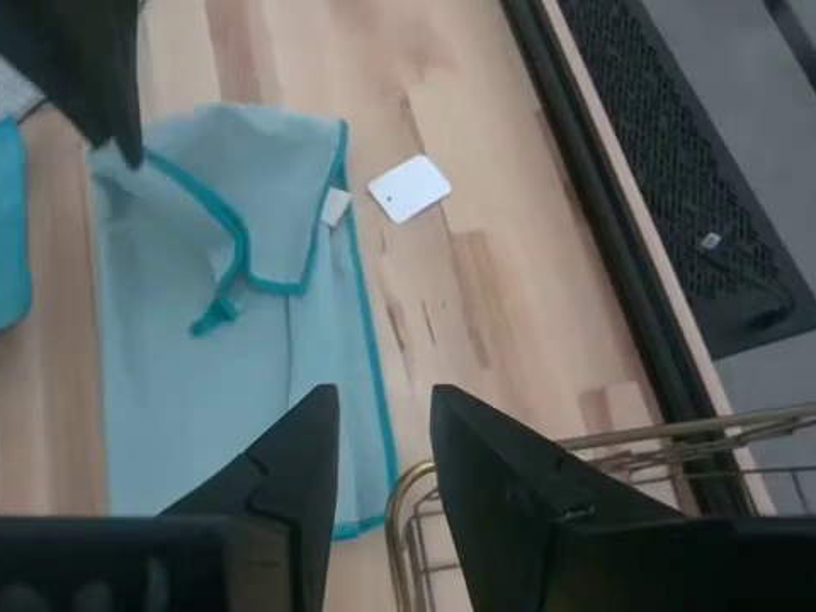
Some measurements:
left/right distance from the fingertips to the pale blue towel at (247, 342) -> My estimate is 6.2 cm left.
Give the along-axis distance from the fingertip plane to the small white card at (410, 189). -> Around 28.0 cm to go.
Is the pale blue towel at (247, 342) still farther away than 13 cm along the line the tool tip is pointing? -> yes
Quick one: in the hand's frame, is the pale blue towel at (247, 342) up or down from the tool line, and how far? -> You'd move 7.9 cm down.
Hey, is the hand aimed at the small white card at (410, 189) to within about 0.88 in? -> no
